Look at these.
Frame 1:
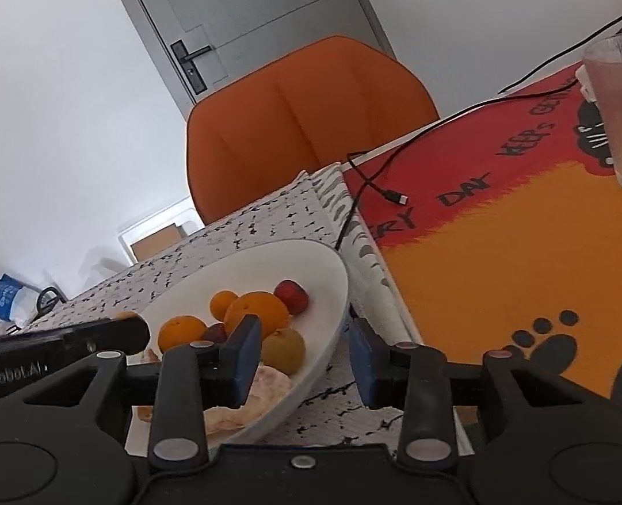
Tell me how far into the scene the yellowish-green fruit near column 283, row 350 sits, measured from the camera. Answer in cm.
23.5 cm
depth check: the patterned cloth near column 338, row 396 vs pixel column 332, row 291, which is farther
pixel column 332, row 291
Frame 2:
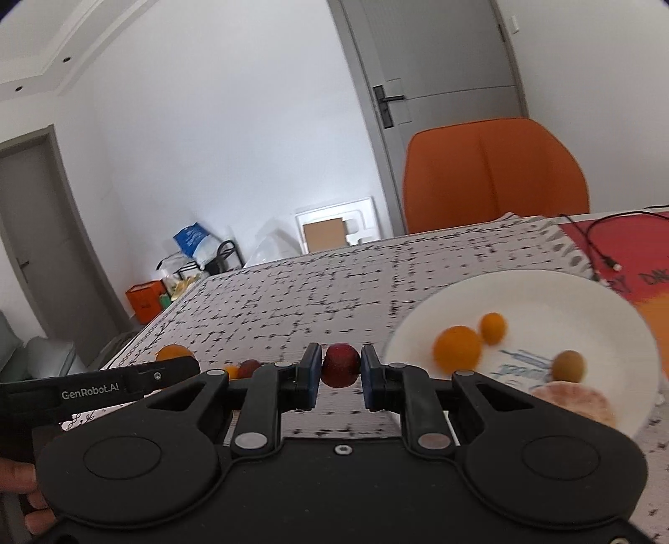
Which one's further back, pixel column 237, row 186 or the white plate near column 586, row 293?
pixel column 237, row 186
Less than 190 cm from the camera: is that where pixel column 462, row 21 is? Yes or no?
yes
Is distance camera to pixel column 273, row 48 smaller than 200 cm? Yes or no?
yes
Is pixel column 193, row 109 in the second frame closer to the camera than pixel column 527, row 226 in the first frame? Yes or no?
no
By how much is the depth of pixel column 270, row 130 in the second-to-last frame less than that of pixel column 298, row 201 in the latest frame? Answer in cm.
97.4 cm
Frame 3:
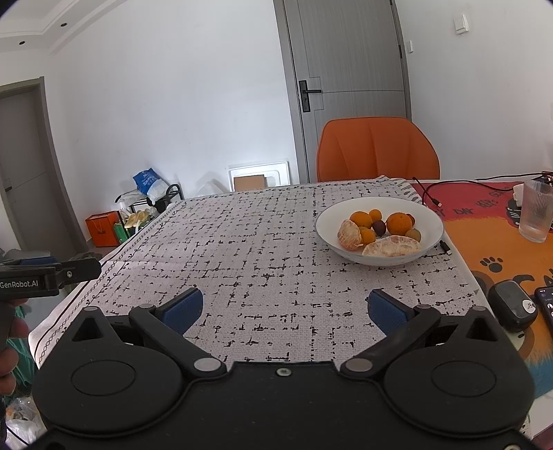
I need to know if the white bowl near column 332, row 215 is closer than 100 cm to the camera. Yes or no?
yes
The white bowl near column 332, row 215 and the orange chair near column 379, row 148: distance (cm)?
59.6 cm
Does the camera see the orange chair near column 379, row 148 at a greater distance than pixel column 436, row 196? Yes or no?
yes
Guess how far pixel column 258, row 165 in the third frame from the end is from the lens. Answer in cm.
76.6 cm
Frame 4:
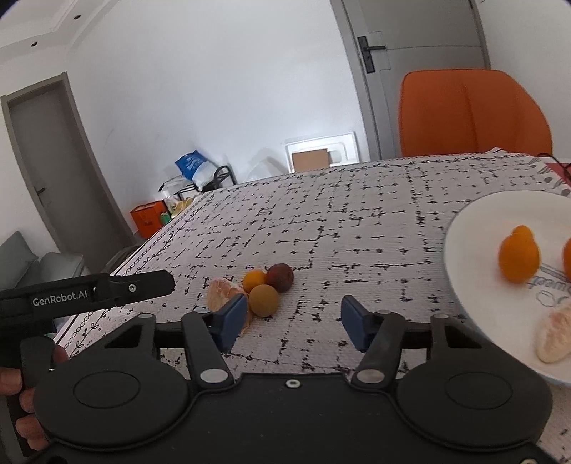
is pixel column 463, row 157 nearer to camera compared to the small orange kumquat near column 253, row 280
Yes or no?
no
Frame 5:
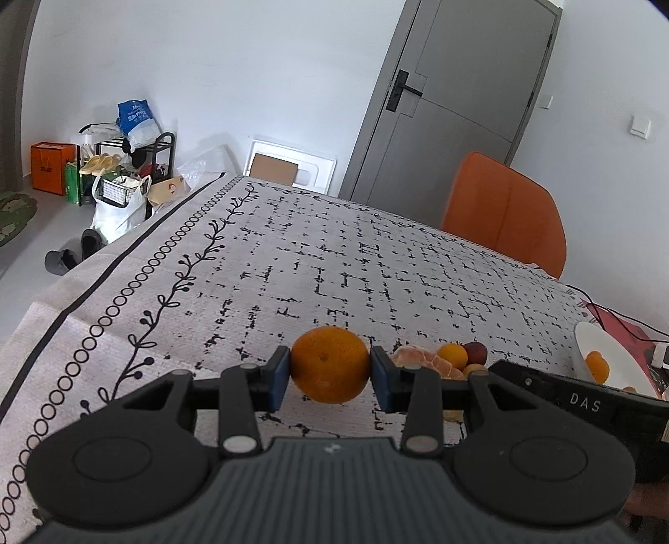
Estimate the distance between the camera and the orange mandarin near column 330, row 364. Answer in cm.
12.7 cm
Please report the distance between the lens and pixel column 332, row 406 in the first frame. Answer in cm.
21.7 cm
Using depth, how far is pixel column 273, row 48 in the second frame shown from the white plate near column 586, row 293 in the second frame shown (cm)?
179.0 cm
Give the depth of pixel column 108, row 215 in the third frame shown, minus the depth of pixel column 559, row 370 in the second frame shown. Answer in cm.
188.1 cm
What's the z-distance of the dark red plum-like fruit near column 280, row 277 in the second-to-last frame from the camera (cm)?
22.5 cm
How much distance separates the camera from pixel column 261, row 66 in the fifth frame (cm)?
127.9 cm
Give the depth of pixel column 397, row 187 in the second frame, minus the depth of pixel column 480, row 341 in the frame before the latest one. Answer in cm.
153.8 cm
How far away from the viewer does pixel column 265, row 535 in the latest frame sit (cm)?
3.6 cm
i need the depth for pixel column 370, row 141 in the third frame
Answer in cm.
89.0 cm
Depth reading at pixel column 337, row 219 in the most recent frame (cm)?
39.9 cm
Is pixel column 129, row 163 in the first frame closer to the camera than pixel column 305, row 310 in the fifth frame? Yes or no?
no
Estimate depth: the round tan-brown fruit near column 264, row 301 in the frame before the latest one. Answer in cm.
20.7 cm
